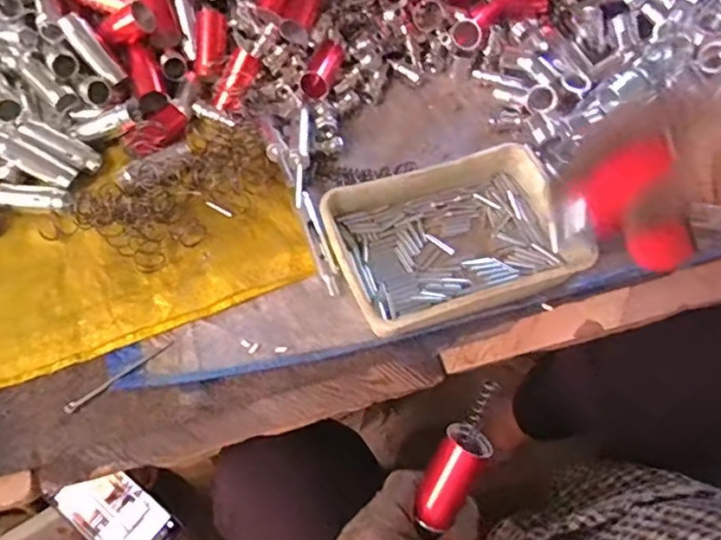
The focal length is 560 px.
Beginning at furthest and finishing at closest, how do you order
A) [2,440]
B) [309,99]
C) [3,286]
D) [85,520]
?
[85,520], [309,99], [3,286], [2,440]

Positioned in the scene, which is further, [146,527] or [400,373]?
[146,527]

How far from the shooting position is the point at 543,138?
55.2 centimetres

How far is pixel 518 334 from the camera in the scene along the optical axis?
0.467 meters

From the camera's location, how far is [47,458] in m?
0.395

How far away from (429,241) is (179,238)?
0.720 ft

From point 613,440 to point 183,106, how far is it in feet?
2.132

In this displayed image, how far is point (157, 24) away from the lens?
22.05 inches

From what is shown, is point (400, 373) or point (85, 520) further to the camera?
point (85, 520)

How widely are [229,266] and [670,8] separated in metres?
0.544

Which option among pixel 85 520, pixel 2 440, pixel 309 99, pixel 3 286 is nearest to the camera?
pixel 2 440

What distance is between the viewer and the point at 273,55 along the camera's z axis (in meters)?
0.582

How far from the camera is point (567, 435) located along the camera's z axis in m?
0.771

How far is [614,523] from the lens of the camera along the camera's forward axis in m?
0.406

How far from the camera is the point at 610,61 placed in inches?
24.62

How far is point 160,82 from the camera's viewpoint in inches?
21.42

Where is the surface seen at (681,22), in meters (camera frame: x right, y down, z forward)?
(0.319, -0.246, 0.561)

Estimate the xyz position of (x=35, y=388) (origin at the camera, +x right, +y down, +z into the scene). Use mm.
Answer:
(-245, 90, 419)

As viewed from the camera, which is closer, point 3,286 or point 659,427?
point 3,286

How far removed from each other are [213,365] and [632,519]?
32.1 cm

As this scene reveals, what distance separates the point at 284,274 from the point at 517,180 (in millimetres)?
235

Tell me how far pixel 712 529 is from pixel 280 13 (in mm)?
548

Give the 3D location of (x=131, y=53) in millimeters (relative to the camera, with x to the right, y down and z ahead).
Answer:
(-227, -215, 551)
